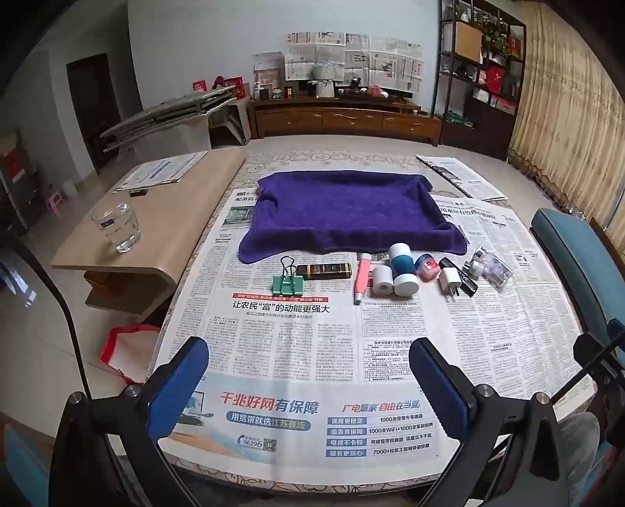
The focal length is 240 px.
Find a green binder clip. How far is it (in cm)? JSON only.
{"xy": [287, 284], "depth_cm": 33.2}
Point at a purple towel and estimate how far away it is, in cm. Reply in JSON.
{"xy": [322, 211], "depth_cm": 44.9}
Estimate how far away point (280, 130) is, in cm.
196.0
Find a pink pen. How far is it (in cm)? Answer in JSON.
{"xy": [361, 282], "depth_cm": 32.8}
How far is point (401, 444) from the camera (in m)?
0.195
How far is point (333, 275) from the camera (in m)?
0.346
